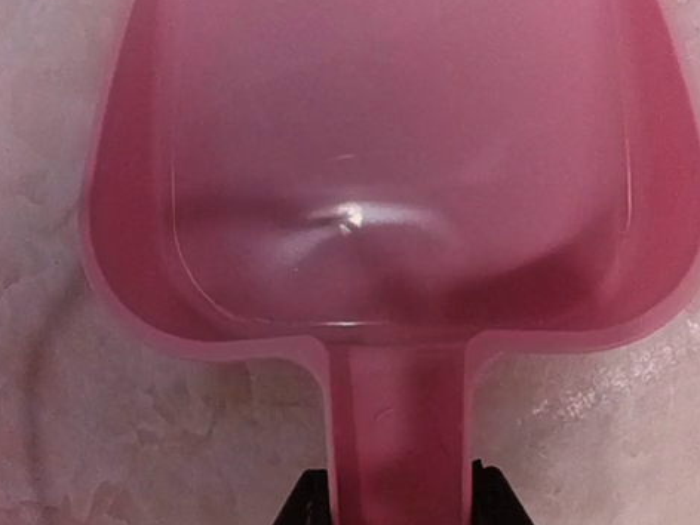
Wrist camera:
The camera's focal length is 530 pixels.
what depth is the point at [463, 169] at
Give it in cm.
12.0

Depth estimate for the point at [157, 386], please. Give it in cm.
14.0

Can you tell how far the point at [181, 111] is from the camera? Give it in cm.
13.2

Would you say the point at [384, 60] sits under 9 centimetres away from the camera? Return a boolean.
False

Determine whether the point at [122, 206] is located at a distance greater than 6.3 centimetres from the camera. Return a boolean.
True

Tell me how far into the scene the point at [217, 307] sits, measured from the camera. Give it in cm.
12.6

